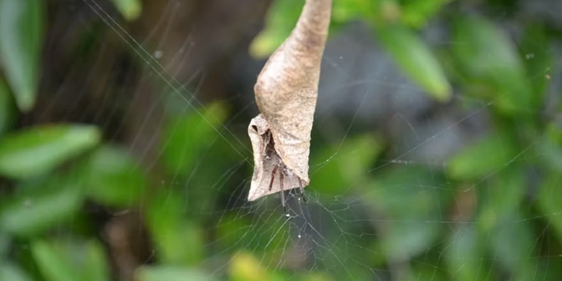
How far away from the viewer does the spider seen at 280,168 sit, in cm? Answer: 25.2 cm
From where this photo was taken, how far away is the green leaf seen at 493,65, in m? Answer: 0.386 m
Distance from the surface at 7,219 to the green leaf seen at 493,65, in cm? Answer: 17.2 cm
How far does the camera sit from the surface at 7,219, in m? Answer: 0.398 m
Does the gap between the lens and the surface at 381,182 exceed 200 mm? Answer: yes
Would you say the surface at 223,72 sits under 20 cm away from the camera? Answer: no
